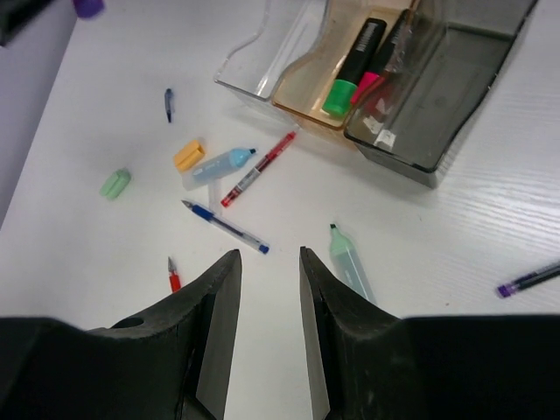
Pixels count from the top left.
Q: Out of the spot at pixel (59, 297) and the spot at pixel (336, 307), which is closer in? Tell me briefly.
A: The closer one is the spot at pixel (336, 307).
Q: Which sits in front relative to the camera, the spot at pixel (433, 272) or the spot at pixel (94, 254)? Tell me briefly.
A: Pretty sure it's the spot at pixel (433, 272).
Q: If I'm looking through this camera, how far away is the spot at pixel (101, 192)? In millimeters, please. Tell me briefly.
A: About 477mm.
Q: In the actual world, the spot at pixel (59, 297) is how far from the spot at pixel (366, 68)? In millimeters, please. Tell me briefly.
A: Just about 513mm.
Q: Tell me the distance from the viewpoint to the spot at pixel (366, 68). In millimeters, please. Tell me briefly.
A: 339mm from the camera.
